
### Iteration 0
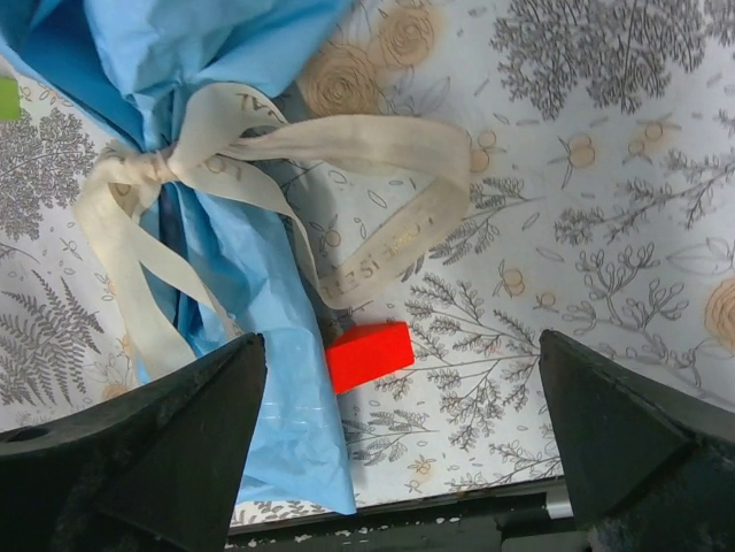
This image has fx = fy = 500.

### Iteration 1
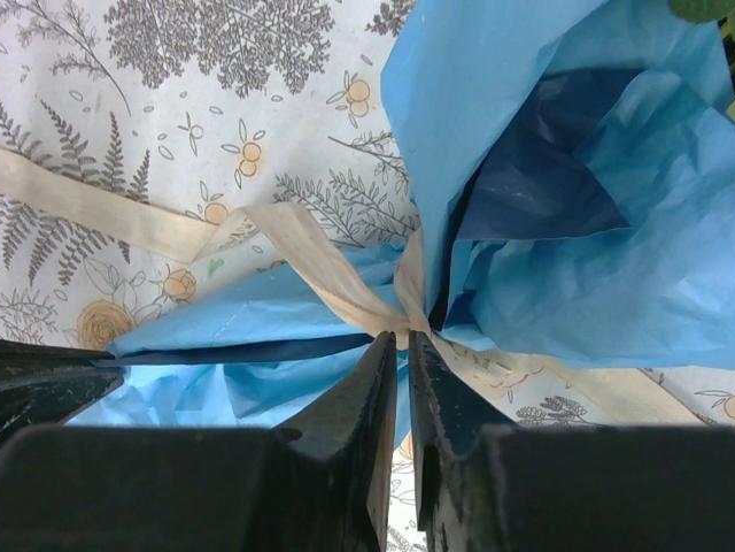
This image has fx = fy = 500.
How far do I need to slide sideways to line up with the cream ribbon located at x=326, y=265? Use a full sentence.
The lateral shift required before the jaws line up with the cream ribbon located at x=326, y=265 is 2.7 centimeters to the left.

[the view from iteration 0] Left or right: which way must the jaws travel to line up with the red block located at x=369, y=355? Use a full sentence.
To line up with the red block located at x=369, y=355, the gripper must shift left.


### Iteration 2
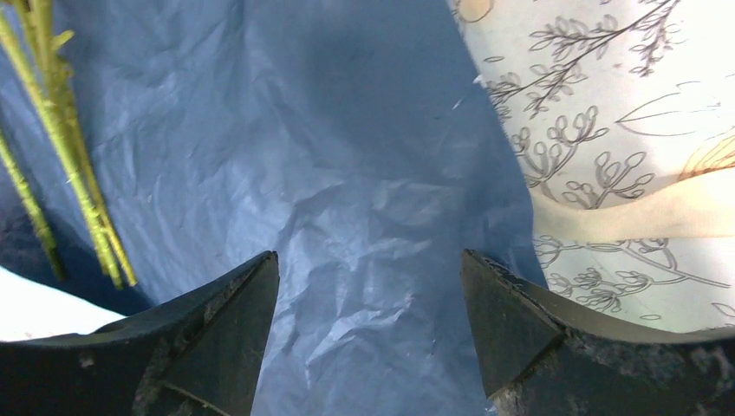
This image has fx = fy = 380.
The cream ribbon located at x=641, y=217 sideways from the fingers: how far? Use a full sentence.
The sideways correction needed to align the end effector with the cream ribbon located at x=641, y=217 is 9.9 centimeters to the right.


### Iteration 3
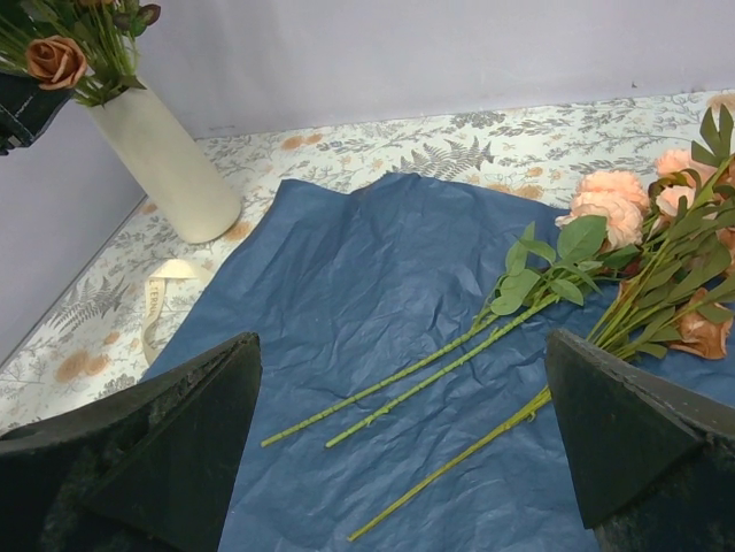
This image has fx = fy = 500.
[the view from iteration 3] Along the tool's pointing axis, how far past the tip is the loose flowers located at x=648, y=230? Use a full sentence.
Measured along the approach axis, the fingertips are short of the loose flowers located at x=648, y=230 by 24.9 centimeters.

